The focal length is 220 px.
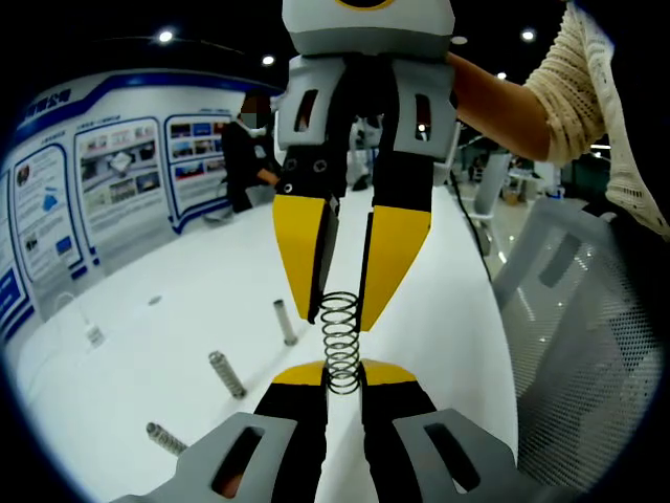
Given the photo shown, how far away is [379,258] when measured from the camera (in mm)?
72

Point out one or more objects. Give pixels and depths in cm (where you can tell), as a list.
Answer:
- bare metal pin [284, 320]: 22.4 cm
- mesh chair [586, 313]
- small steel spring [339, 340]

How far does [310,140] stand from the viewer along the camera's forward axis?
0.257 feet

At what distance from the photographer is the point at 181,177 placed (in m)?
1.728

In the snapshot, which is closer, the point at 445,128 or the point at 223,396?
the point at 445,128

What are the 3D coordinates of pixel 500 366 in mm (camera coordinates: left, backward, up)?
(-162, -157, -108)

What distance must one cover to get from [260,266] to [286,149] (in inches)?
15.87

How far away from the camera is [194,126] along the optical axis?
171.0cm

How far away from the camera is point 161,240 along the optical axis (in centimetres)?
83.4

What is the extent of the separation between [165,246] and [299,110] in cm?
103.1

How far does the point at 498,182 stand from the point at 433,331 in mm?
1034

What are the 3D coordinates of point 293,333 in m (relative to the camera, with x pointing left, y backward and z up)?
(0.050, -0.238, -0.087)

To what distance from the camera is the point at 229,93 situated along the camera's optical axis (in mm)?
2016

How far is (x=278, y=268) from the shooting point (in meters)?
0.433

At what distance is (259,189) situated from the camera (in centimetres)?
146.1

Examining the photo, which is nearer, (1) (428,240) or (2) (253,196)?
(1) (428,240)

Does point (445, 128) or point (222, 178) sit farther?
point (222, 178)

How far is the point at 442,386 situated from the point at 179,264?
68.0 cm
